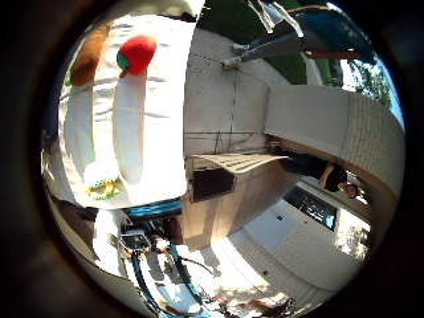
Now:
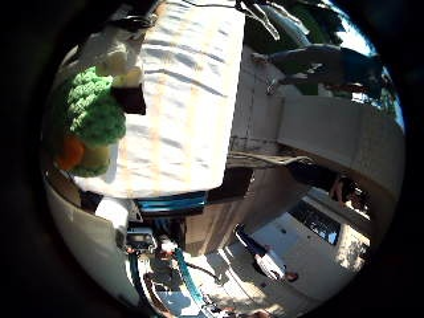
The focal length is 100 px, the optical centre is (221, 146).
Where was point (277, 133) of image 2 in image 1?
[264, 124]
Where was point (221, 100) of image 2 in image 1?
[165, 121]
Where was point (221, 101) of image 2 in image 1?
[166, 122]
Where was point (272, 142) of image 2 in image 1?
[259, 133]
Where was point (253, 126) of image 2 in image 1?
[238, 120]
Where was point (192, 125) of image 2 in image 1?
[144, 150]
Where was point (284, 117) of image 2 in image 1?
[270, 107]
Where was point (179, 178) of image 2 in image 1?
[146, 192]
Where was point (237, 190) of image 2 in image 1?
[221, 186]
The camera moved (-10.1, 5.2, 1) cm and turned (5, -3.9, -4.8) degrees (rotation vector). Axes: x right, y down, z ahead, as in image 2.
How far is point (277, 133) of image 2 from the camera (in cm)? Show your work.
Same point in image 1: (264, 124)
Lens distortion: too large to triangulate
Depth ≈ 151.4 cm
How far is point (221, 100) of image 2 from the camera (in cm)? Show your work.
Same point in image 1: (165, 121)
Lens distortion: too large to triangulate
Depth ≈ 19.9 cm
